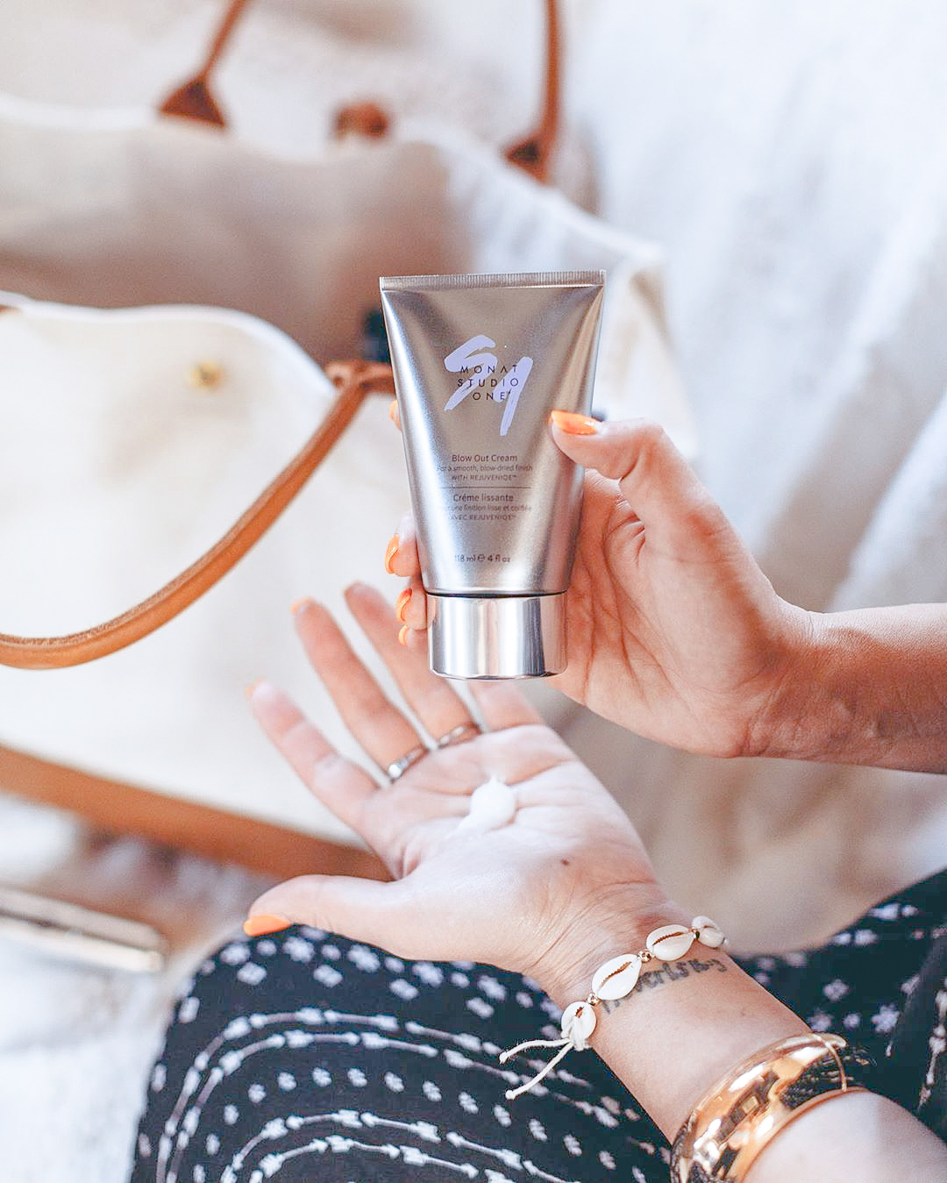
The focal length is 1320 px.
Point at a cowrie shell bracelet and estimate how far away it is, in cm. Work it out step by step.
Position in the image: (614, 989)
Opposite edges: (508, 1091), (708, 915)
Apparent size = sqrt((708 - 508)**2 + (1091 - 915)**2) = 266 px
True size ~ 9.6 cm
Distance = focal length * true size / apparent size = 1320 * 9.6 / 266 = 47.6 cm
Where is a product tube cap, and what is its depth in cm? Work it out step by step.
Position in the image: (496, 636)
Opposite edges: (428, 637), (564, 636)
Apparent size = sqrt((564 - 428)**2 + (637 - 636)**2) = 136 px
True size ~ 4.7 cm
Distance = focal length * true size / apparent size = 1320 * 4.7 / 136 = 45.6 cm
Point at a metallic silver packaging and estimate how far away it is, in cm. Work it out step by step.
Position in the image: (494, 456)
Opposite edges: (491, 278), (494, 675)
Apparent size = sqrt((494 - 491)**2 + (675 - 278)**2) = 397 px
True size ~ 13.4 cm
Distance = focal length * true size / apparent size = 1320 * 13.4 / 397 = 44.6 cm
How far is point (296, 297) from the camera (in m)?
0.699
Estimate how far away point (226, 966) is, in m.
0.538
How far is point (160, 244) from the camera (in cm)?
66.4
